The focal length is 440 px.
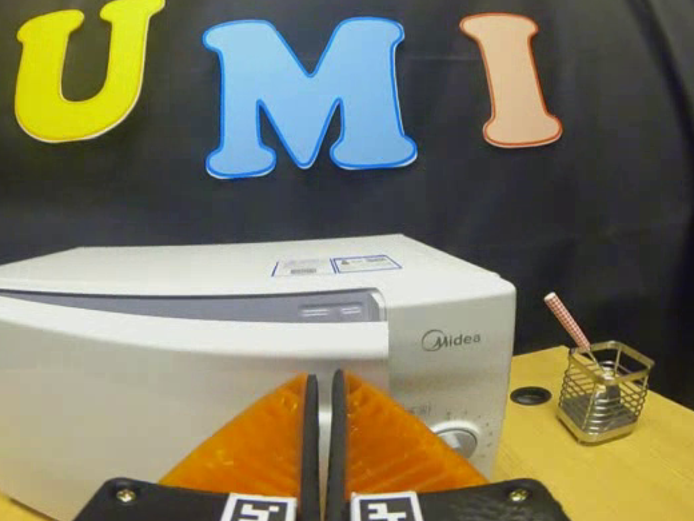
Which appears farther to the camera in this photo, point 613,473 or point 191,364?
point 613,473

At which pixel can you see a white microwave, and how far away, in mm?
[159, 353], 159 mm

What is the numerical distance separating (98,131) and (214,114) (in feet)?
0.681

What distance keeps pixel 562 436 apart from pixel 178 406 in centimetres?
40.7

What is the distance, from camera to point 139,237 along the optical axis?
2.092 ft

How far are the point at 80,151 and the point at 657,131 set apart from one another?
100.4cm

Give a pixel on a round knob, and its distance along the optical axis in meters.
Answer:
[458,434], 0.226 meters

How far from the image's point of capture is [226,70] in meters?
0.606

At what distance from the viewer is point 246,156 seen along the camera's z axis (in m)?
0.629

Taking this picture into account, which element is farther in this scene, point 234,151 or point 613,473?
point 234,151

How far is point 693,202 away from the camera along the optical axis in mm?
575

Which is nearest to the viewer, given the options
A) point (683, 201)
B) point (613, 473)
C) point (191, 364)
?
point (191, 364)

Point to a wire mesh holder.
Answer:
[602,392]

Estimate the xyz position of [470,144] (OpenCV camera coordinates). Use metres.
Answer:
(0.199, -0.206, 0.653)

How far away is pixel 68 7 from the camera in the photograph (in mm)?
568

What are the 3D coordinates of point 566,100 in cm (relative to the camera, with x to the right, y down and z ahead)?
(39.0, -30.6, 64.7)

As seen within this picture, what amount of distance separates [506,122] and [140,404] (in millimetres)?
681

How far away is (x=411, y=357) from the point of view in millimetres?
217

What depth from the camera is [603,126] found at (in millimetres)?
632

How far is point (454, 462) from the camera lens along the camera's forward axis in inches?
3.71
